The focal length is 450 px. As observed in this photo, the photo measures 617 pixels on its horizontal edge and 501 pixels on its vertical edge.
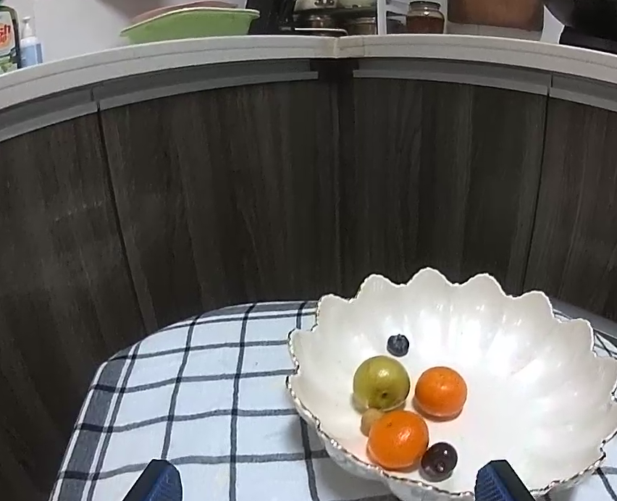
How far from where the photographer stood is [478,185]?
66.6cm

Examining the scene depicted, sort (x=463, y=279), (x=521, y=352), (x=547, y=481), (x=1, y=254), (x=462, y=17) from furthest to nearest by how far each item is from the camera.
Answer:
(x=462, y=17)
(x=463, y=279)
(x=1, y=254)
(x=521, y=352)
(x=547, y=481)

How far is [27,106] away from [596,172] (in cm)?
72.3

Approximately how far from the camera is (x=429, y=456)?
0.289 m

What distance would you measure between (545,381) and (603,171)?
336 millimetres

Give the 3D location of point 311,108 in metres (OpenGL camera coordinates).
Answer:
(0.003, 0.254, -0.769)

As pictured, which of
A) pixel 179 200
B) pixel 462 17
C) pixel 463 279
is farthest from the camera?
pixel 462 17

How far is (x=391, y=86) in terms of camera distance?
2.355 feet

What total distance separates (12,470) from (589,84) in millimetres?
961

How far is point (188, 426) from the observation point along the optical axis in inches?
14.17

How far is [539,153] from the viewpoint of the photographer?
0.579 m

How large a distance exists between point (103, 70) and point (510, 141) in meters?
0.556

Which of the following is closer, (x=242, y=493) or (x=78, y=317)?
(x=242, y=493)

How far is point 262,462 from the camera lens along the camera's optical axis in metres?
0.324

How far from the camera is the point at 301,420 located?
366 millimetres

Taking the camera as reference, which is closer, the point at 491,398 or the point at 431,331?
the point at 491,398

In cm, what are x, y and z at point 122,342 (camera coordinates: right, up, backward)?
(-27.0, -12.3, -59.4)

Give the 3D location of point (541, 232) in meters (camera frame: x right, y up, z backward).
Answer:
(0.349, 0.042, -0.612)

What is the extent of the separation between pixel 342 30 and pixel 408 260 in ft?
2.533

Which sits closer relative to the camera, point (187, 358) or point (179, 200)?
point (187, 358)

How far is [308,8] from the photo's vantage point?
1188 millimetres

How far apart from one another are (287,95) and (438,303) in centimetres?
45.1

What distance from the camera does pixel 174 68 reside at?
21.43 inches
